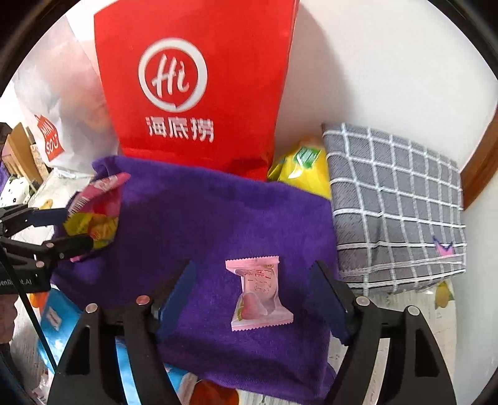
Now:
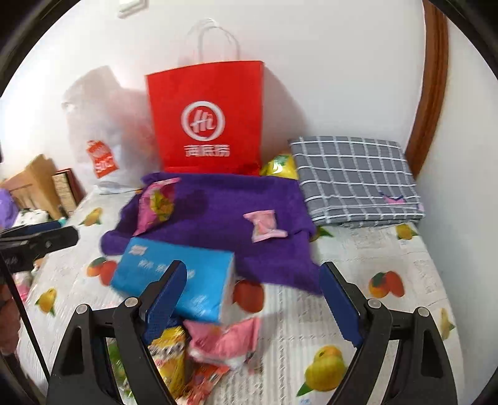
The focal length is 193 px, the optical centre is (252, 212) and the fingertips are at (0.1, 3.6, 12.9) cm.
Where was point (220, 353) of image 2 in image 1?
out of view
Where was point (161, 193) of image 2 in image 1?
[90, 209]
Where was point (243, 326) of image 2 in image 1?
out of view
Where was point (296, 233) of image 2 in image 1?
[310, 323]
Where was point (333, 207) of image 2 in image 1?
[379, 267]
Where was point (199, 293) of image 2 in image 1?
out of view
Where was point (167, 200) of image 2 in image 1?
[103, 217]
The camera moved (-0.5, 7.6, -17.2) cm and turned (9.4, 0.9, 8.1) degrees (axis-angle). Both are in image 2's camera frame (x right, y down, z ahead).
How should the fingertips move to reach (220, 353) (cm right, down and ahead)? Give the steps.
Match in image 1: out of view, so can't triangulate
Estimated depth: about 15.3 cm
Right of the camera: about -3.3 cm
Down from the camera: about 14.1 cm
From the fingertips = (right, down, depth) - fingertips = (-3.3, 14.1, 15.3) - (0.1, 3.6, 12.9) = (-3.4, 10.5, 2.4) cm
Between the fingers? no
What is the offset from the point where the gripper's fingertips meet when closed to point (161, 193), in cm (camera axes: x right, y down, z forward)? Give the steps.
Match in image 1: (90, 209)
Lens distortion: too large to triangulate
Estimated depth: about 30.7 cm
Right of the camera: about -16.0 cm
Down from the camera: about -3.2 cm
From the fingertips = (right, down, depth) - fingertips = (-16.0, -3.2, 30.7) - (0.1, 3.6, 12.9) = (-16.1, -6.8, 17.8) cm
Between the fingers? no
